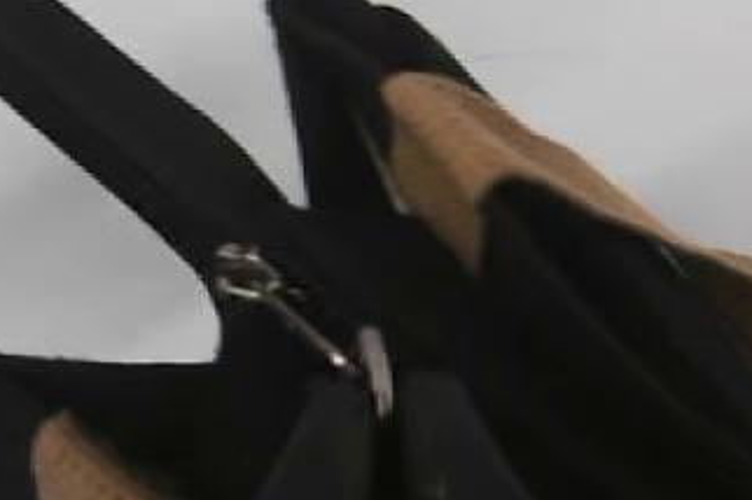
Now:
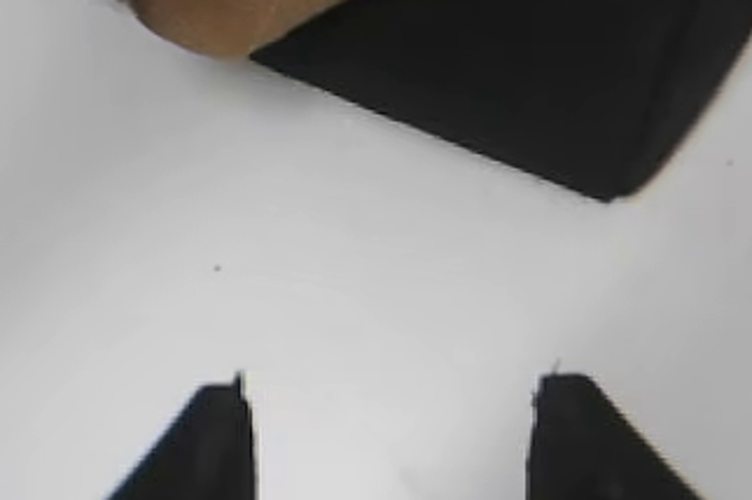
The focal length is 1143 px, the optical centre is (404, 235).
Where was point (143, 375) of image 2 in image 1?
out of view
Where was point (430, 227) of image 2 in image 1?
out of view
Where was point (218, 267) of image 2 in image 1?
out of view
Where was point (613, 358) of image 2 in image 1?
out of view
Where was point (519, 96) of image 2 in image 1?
out of view
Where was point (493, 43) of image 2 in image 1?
out of view
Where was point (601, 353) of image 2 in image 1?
out of view
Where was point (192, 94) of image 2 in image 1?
out of view
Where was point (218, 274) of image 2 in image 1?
out of view
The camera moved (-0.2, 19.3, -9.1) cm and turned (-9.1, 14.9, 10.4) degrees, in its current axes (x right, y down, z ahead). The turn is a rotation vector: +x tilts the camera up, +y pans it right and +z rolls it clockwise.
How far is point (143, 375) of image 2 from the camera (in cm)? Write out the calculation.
Match in image 1: out of view, so can't triangulate
Depth by eye: about 34.9 cm
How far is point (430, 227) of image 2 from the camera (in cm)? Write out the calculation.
Match in image 1: out of view, so can't triangulate
Depth by eye: about 35.2 cm
